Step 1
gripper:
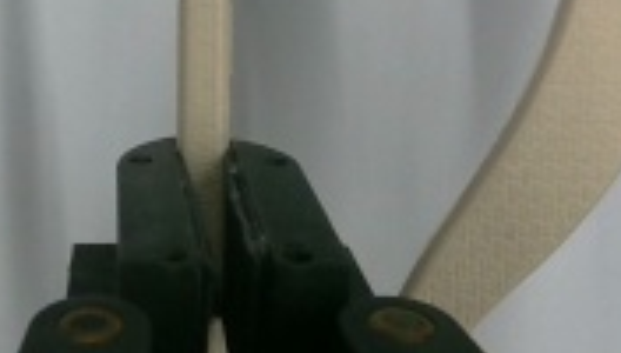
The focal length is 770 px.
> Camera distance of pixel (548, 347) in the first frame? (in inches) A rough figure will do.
7
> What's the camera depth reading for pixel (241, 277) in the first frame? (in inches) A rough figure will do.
3
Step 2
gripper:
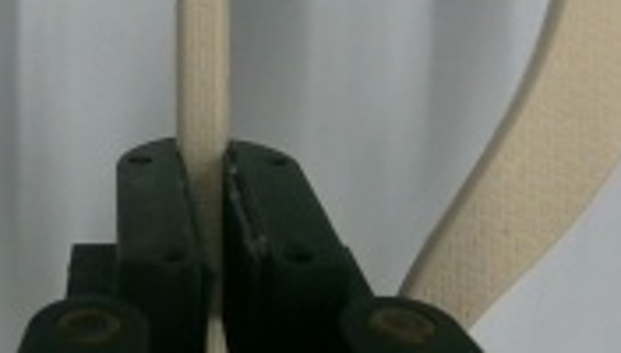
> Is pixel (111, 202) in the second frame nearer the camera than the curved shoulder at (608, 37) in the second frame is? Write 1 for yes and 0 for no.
0
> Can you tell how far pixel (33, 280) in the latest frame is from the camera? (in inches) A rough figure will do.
5
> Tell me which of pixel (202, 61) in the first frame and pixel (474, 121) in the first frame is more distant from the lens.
pixel (474, 121) in the first frame
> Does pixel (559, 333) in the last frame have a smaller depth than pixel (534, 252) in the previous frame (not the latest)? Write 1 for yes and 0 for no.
0
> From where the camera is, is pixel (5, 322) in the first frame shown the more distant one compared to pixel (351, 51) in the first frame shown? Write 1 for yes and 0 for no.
0
